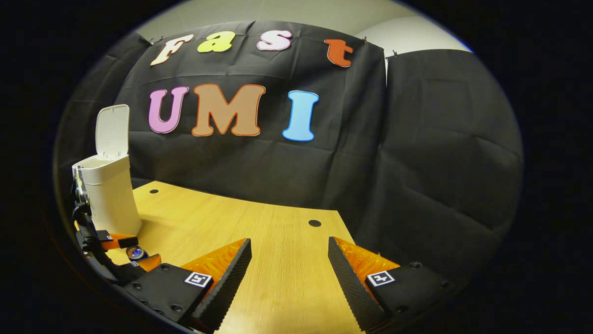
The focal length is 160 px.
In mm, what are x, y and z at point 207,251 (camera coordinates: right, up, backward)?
(-255, -269, -349)

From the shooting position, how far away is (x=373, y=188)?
2.759 feet

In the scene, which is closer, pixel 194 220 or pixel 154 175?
pixel 194 220

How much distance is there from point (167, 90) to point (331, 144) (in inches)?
39.50

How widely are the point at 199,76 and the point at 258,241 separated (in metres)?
0.969

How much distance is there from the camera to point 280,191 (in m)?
0.822

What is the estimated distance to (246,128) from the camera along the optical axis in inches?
29.34

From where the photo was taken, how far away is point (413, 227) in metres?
0.554

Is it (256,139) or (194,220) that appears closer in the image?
(194,220)

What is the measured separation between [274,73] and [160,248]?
979mm

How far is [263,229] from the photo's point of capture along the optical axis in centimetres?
53.7

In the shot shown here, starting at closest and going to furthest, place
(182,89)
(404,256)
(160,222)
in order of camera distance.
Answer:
(160,222) < (404,256) < (182,89)

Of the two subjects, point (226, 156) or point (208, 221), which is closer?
point (208, 221)

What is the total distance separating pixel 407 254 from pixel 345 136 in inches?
30.03

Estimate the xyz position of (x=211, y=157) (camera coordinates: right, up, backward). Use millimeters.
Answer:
(-428, 67, -744)

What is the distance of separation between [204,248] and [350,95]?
0.989 metres

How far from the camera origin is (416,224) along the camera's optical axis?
1.788 ft

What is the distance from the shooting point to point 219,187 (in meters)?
0.778

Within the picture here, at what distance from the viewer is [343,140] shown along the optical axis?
81.6 cm

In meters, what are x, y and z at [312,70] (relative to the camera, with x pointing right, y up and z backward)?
(0.098, 0.608, -0.742)

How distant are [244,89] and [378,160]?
32.54 inches

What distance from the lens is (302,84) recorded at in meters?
0.747

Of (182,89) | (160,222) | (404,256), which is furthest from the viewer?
(182,89)
